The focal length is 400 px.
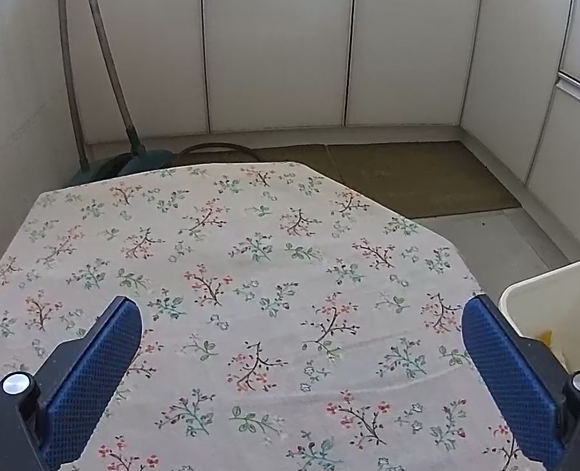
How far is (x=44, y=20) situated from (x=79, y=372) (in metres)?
0.998

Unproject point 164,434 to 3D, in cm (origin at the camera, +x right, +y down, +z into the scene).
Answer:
(-10.5, 16.9, 29.2)

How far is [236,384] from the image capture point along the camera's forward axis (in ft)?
1.097

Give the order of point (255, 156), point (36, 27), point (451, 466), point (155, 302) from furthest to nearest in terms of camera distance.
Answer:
point (255, 156) → point (36, 27) → point (155, 302) → point (451, 466)

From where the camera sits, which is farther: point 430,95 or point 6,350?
point 430,95

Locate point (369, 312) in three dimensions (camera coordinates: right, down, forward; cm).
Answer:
(8.0, 8.1, 39.8)

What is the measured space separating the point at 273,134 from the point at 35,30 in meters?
0.737

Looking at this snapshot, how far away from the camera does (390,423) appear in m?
0.303

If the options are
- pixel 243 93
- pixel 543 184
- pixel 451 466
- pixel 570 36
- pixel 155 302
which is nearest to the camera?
pixel 451 466

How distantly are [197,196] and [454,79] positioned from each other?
93.7 cm

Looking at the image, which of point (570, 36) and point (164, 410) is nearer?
point (164, 410)

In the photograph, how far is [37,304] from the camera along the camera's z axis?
383mm

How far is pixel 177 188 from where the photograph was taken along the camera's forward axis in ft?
1.777

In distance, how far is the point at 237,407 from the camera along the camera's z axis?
31.6cm

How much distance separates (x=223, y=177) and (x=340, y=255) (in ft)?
0.709

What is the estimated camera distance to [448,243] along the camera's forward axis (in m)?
0.485

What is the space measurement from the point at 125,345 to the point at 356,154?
1.135m

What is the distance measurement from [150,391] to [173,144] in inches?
35.94

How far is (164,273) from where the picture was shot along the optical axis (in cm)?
43.0

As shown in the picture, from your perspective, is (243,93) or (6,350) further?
(243,93)

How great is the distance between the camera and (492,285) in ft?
2.510

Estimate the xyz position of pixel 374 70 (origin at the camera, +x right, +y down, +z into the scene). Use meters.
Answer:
(0.241, -0.466, 1.041)

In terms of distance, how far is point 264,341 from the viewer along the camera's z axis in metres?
0.371
